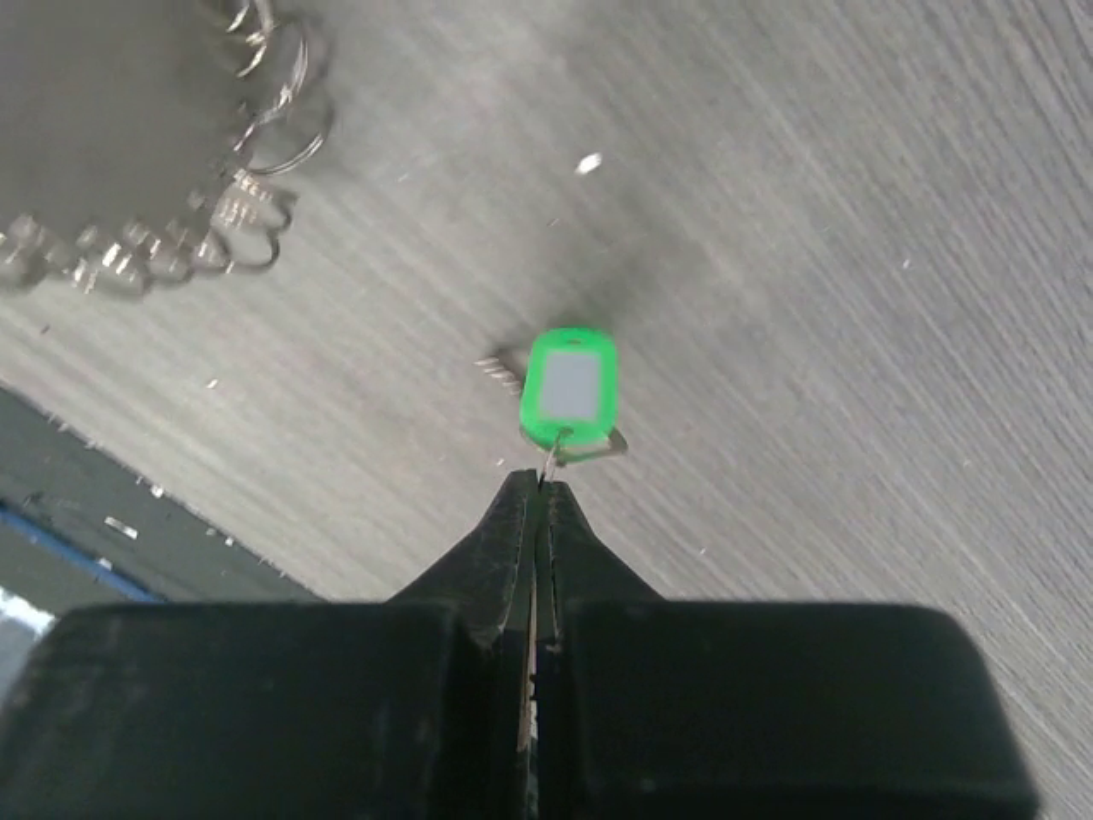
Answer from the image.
the green key width across: 2.1 cm
